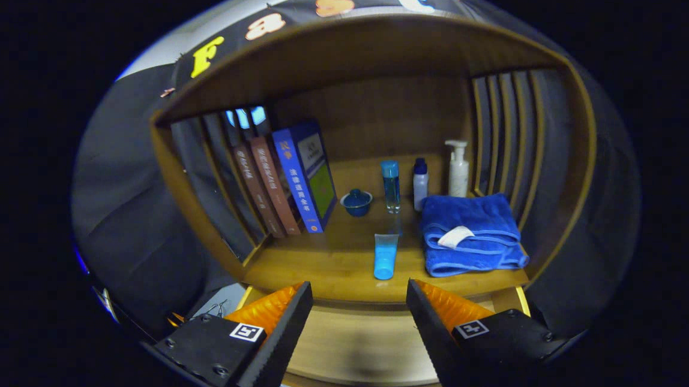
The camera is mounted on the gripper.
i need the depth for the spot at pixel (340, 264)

33.6cm

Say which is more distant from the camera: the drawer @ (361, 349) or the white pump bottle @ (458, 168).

The white pump bottle

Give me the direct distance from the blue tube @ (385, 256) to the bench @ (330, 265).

10.4cm

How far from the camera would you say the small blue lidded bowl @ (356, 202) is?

44.5cm

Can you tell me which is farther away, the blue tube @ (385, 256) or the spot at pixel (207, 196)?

The spot at pixel (207, 196)

